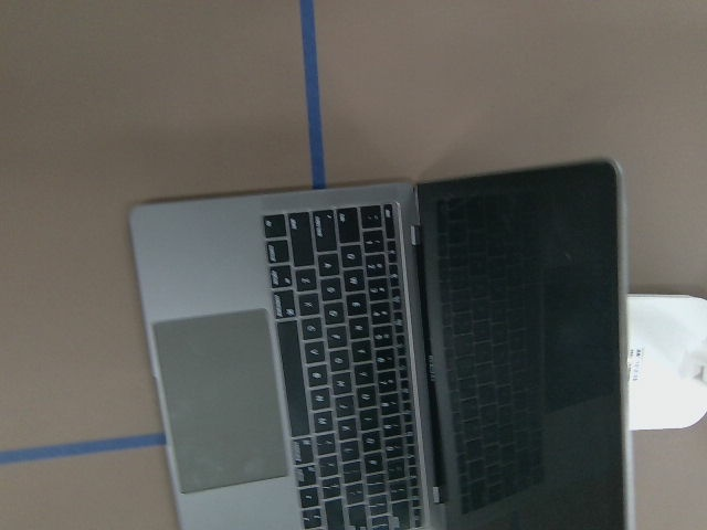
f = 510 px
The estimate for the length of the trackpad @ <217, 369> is 14 cm.
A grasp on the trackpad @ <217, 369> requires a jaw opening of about 8 cm.
